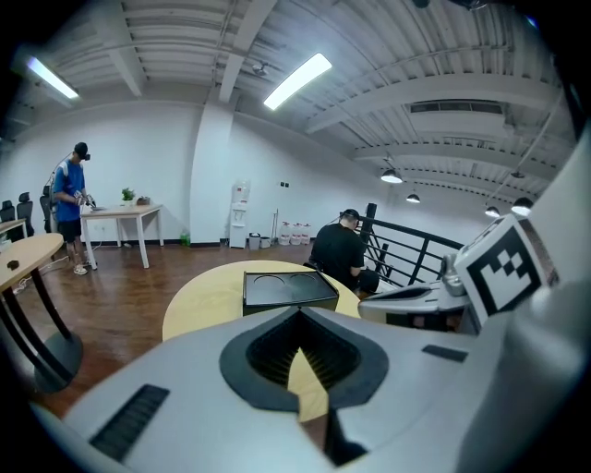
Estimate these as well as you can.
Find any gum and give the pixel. Not found
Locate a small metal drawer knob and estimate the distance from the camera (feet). Can't see any small metal drawer knob
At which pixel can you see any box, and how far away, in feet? (286, 288), 1.2 feet
